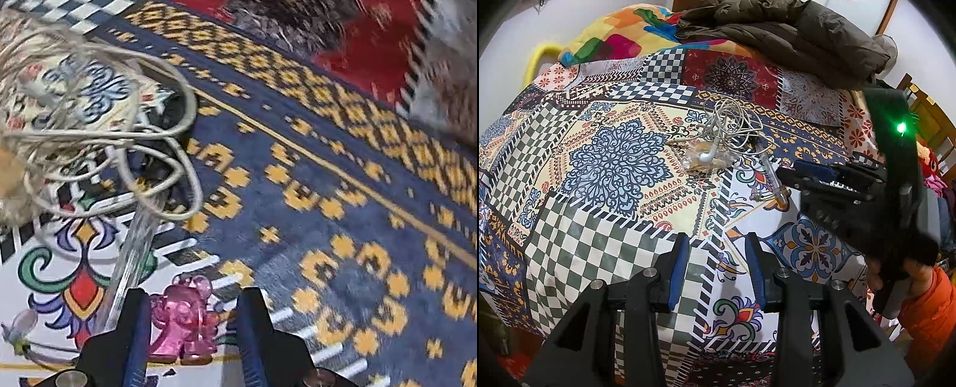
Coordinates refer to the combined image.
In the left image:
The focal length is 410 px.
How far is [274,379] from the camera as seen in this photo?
0.263 ft

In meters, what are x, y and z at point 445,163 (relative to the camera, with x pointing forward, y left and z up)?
(0.174, -0.097, 0.014)

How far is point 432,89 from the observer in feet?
0.78

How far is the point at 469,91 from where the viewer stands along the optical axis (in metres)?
0.22

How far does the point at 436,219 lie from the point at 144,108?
0.447ft

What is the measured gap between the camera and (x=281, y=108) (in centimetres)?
18.5

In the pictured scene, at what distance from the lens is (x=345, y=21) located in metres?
0.27

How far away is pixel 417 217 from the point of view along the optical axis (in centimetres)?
15.6

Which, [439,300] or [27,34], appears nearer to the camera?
[439,300]

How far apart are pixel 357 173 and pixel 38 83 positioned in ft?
0.53

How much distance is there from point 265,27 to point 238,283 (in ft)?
0.73

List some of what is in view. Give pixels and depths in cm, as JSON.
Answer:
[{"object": "pink trinket", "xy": [182, 318], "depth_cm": 12.8}]

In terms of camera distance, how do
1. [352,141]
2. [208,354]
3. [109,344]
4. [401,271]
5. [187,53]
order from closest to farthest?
1. [109,344]
2. [208,354]
3. [401,271]
4. [352,141]
5. [187,53]

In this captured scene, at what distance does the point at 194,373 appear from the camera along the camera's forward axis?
0.387 feet

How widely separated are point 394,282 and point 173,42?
6.39 inches

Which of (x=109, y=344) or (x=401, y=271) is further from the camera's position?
(x=401, y=271)

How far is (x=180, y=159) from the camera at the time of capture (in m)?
0.16

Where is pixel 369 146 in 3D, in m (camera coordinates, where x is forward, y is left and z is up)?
(0.176, -0.058, 0.021)
